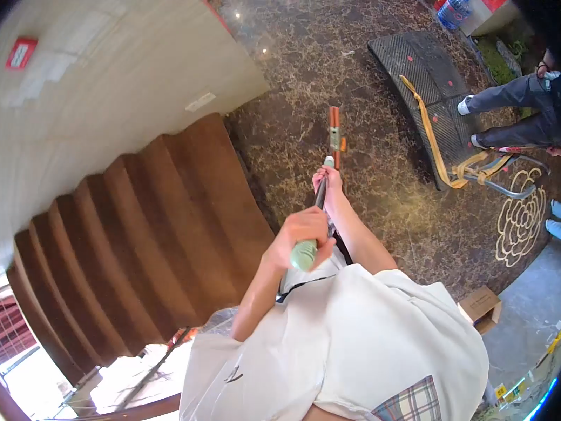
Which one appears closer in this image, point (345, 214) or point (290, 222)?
point (290, 222)

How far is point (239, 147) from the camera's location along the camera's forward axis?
137.1 centimetres

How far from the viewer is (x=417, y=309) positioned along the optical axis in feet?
0.686

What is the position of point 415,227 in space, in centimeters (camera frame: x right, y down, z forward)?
(94.1, 10.6, 127.6)

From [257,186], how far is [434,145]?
3.855ft

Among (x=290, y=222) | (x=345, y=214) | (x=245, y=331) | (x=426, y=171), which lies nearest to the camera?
(x=290, y=222)

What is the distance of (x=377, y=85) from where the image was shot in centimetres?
113.3

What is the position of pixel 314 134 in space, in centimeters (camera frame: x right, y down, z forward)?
(22.0, -48.4, 130.7)

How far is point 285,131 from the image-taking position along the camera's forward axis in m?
1.317

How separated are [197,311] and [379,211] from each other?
1.376 metres

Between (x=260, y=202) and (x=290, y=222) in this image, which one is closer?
(x=290, y=222)

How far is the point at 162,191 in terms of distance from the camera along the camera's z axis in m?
1.112

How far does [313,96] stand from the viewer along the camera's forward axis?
4.045 ft

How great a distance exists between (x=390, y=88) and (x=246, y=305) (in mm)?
1478

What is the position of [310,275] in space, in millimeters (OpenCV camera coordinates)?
(71, 150, 479)

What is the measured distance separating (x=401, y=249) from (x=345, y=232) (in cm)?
110.4

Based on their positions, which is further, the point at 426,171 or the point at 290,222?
the point at 426,171

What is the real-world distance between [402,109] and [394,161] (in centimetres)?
36.8

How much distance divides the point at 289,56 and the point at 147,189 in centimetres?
125.8

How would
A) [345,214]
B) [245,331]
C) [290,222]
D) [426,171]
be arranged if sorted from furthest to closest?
[426,171] > [345,214] > [245,331] > [290,222]

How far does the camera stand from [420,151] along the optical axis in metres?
1.177

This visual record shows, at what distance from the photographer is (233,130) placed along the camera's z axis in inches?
53.52

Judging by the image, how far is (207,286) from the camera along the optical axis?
1.203 m
